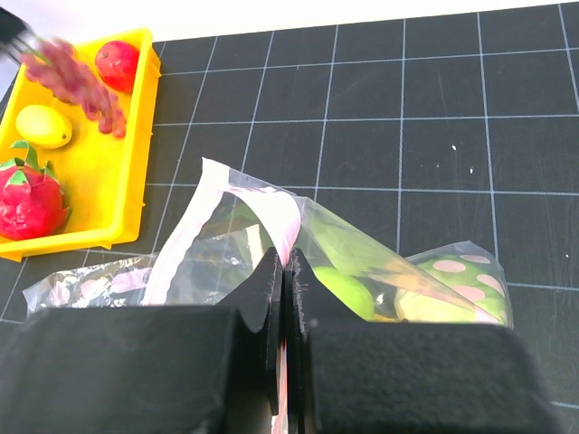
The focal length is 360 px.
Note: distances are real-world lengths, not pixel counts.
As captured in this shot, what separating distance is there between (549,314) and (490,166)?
17.5cm

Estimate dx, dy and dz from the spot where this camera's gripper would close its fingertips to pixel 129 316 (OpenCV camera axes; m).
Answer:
(-0.013, -0.008, -0.114)

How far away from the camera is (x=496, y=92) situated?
0.462 meters

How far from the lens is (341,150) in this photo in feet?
1.564

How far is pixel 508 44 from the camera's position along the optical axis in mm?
487

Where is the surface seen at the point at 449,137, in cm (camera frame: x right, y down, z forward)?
(20.3, -10.1, 45.1)

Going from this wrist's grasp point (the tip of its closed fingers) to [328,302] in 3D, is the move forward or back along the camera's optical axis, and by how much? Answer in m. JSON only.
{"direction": "back", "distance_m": 0.058}

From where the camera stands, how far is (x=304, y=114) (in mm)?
514

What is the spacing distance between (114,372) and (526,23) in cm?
64.8

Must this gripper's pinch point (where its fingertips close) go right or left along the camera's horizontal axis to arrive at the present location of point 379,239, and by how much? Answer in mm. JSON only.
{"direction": "right", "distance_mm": 107}

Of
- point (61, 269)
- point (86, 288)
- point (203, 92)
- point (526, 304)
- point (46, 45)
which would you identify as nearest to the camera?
point (526, 304)

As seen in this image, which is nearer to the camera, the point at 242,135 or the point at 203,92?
the point at 242,135

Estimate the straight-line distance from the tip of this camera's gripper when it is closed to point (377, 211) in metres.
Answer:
0.304

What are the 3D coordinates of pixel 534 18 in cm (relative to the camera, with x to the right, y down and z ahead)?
(34.4, -28.0, 49.6)

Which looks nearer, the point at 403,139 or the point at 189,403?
the point at 189,403

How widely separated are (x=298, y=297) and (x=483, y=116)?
0.461 m

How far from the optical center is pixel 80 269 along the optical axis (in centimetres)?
47.6

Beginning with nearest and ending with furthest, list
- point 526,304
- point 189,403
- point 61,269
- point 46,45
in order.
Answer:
point 189,403 → point 526,304 → point 46,45 → point 61,269

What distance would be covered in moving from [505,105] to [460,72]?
0.077 m

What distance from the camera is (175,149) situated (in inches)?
21.22

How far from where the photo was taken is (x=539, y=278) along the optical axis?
36.6 cm

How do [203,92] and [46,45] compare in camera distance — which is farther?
[203,92]

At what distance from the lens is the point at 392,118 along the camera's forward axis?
48.0cm

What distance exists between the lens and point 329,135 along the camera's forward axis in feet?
1.609

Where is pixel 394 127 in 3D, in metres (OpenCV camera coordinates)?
(0.139, -0.119, 0.473)

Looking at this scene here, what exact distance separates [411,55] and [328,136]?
0.179m

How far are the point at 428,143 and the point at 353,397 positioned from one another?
1.534 feet
